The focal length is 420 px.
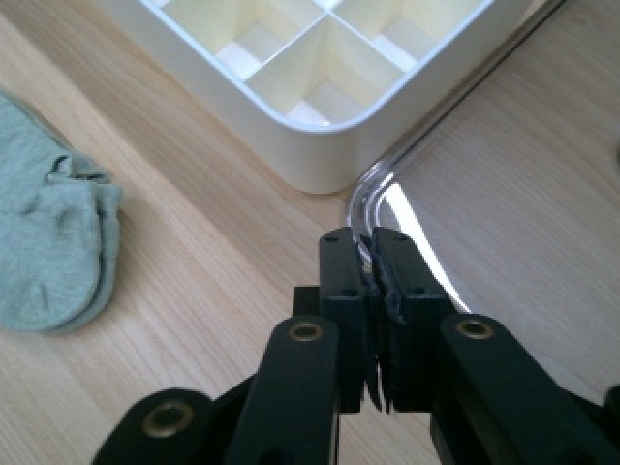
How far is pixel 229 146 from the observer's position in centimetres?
22.7

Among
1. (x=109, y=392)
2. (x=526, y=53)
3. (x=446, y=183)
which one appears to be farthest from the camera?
(x=526, y=53)

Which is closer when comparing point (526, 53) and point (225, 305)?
point (225, 305)

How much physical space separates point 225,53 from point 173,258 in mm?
121

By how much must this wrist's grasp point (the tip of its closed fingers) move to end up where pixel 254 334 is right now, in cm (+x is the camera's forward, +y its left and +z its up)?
(8.7, 3.9, -3.9)

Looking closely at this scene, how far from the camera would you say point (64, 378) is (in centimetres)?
19.6

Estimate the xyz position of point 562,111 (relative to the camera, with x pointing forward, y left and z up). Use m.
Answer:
(0.227, -0.141, 0.067)

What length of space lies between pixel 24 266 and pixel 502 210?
239 mm

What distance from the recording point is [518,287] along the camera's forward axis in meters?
0.201

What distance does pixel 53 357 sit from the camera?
19.9 cm

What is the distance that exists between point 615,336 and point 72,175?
0.277 m

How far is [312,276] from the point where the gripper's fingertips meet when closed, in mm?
96

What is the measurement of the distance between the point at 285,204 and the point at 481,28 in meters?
0.118

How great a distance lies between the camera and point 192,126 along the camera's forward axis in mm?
231

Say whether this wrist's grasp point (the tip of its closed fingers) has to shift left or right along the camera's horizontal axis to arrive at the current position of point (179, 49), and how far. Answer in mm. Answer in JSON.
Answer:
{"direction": "left", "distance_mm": 66}

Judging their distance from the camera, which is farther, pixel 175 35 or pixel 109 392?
pixel 109 392

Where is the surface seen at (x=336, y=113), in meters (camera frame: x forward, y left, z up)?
(0.230, -0.015, 0.065)

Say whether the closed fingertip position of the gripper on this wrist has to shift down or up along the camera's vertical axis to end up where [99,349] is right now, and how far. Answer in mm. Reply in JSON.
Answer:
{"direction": "down", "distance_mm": 46}

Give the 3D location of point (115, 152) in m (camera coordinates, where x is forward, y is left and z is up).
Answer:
(0.228, 0.104, 0.043)

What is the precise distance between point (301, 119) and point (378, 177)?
54 millimetres

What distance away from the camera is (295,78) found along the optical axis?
211 mm

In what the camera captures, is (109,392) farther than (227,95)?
Yes

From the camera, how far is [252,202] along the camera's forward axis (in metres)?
0.218

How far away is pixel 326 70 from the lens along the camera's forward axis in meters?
0.227

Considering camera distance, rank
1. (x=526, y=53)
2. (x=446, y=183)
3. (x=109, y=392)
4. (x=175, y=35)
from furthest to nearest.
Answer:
(x=526, y=53) → (x=446, y=183) → (x=109, y=392) → (x=175, y=35)

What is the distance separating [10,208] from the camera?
8.41 inches

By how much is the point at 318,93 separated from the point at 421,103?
70 millimetres
